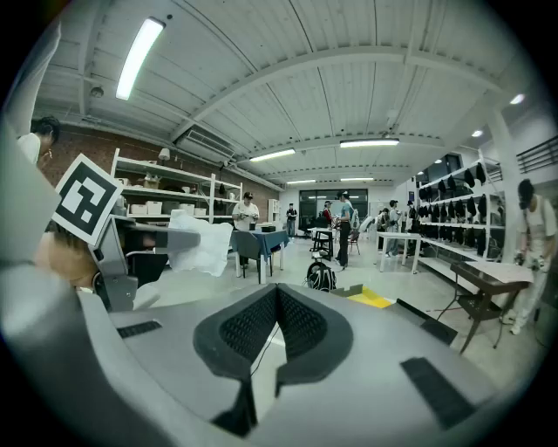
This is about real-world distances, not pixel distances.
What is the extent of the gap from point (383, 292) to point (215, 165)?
4.869 metres

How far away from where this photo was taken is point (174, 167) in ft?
8.160

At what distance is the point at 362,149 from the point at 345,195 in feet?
4.901

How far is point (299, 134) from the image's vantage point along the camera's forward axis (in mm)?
2630

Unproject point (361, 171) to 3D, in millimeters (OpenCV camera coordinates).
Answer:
(2791, -1673, 3946)

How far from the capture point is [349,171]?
13.570 feet

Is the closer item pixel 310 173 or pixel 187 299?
pixel 187 299

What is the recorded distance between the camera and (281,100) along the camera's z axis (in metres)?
1.667

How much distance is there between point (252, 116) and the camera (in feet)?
6.700

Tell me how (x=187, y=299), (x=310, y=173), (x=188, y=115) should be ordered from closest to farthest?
(x=187, y=299) < (x=188, y=115) < (x=310, y=173)

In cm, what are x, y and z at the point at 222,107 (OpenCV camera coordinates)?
(-98.6, -193.5, 174.4)

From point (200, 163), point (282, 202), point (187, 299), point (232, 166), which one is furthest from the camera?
point (282, 202)

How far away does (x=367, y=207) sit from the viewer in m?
4.934

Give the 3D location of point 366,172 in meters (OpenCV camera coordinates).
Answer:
(2.974, -1.645, 3.899)

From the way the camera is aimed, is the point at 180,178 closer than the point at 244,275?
No

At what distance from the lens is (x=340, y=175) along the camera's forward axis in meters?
4.797

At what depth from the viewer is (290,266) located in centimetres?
263.6

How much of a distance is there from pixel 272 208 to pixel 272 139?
3352 millimetres

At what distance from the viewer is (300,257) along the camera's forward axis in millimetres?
3230

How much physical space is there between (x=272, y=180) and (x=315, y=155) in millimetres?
2466

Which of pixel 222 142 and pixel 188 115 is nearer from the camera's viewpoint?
pixel 188 115

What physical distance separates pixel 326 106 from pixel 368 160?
255.3 cm

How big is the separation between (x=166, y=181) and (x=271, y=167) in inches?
131.77
